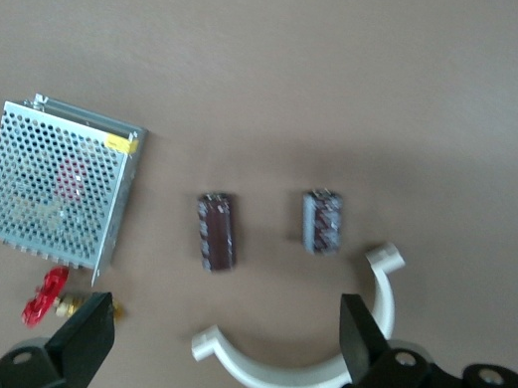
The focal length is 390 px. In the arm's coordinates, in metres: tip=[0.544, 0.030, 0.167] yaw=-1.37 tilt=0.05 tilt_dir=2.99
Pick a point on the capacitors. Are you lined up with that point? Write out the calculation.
Capacitors: at (218, 230)
Where the gripper would land: (242, 213)
Gap right in the image ≈ -0.019 m
Gap up in the image ≈ -0.008 m
Image right, in the arm's axes = (cos(yaw), sin(yaw)) = (cos(-1.37), sin(-1.37)) = (0.199, -0.980)
Image up, in the arm's axes = (-sin(yaw), cos(yaw)) = (0.980, 0.199)
Move = gap right × image right + gap up × image up = -0.019 × (0.199, -0.980) + (-0.008) × (0.980, 0.199) = (-0.012, 0.017) m
New position = tip + move = (0.544, 0.030) + (-0.012, 0.017) = (0.532, 0.047) m
Distance to move = √((-0.012)² + 0.017²) = 0.021 m
Lined up (within 0.02 m)? 0.021 ≥ 0.02, so no
